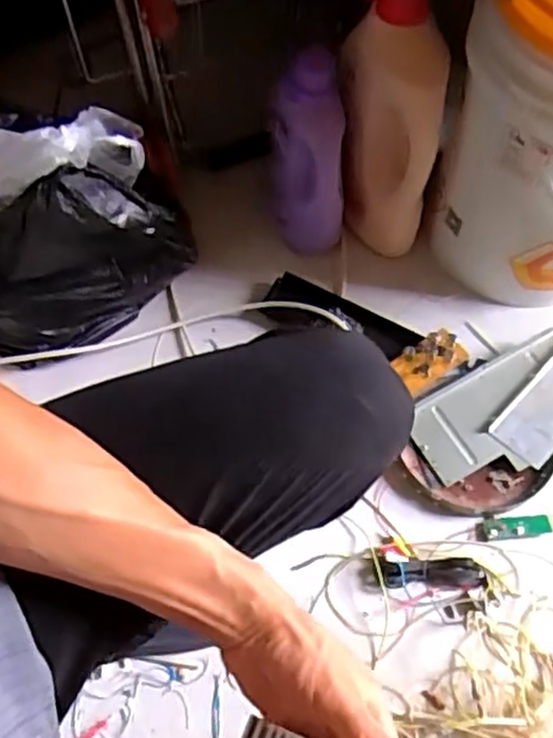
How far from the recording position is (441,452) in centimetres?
88.3

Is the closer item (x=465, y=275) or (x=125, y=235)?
(x=125, y=235)

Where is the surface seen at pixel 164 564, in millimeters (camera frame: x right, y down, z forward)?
(-67, 117, 420)

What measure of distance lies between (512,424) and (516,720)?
0.334 metres

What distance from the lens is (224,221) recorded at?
1.035 meters

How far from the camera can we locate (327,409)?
0.463 metres

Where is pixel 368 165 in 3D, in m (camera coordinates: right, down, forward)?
(0.118, -0.261, 0.934)

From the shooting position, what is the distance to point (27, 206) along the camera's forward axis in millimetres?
765

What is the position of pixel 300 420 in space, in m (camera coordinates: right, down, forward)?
(0.015, 0.034, 0.462)

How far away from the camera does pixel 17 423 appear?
0.391m

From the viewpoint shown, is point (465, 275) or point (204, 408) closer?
point (204, 408)

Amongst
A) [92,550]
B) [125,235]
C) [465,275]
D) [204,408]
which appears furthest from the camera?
[465,275]

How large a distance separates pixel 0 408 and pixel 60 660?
0.176 meters

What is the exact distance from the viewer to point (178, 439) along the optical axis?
467 millimetres

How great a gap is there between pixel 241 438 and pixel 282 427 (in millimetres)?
28

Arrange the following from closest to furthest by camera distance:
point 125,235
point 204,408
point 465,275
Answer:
point 204,408 < point 125,235 < point 465,275

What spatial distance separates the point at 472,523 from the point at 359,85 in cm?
54.6

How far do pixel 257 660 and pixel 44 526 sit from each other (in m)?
0.152

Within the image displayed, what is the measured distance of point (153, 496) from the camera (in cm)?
43.8

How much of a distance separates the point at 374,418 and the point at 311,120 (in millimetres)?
509

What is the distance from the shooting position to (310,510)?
1.562 ft

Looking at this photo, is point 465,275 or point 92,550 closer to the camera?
point 92,550

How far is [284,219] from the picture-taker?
38.48 inches
